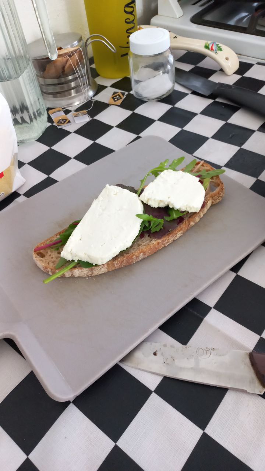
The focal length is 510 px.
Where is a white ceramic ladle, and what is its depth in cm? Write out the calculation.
Position in the image: (206, 50)
Endpoints: (140, 26), (238, 63)
Size in the image = sqrt((238 - 140)^2 + (63 - 26)^2) = 105 px
Real size: about 18.1 cm
Distance = focal length * real size / size in the image = 510 * 18.1 / 105 = 87.9 cm
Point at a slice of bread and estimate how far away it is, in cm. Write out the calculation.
Position in the image: (139, 245)
Endpoints: (45, 272), (222, 196)
Size in the image = sqrt((222 - 45)^2 + (272 - 196)^2) = 193 px
Real size: about 23.2 cm
Distance = focal length * real size / size in the image = 510 * 23.2 / 193 = 61.3 cm
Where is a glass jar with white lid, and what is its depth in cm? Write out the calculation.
Position in the image: (151, 64)
Endpoints: (149, 28), (152, 100)
Size in the image = sqrt((152 - 149)^2 + (100 - 28)^2) = 72 px
Real size: about 11.6 cm
Distance = focal length * real size / size in the image = 510 * 11.6 / 72 = 82.2 cm
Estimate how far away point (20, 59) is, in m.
0.74
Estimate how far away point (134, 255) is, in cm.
60.5
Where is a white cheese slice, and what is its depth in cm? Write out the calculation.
Position in the image: (105, 227)
Endpoints: (75, 260), (135, 194)
Size in the image = sqrt((135 - 75)^2 + (260 - 194)^2) = 89 px
Real size: about 10.5 cm
Distance = focal length * real size / size in the image = 510 * 10.5 / 89 = 60.2 cm
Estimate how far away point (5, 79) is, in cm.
73.6
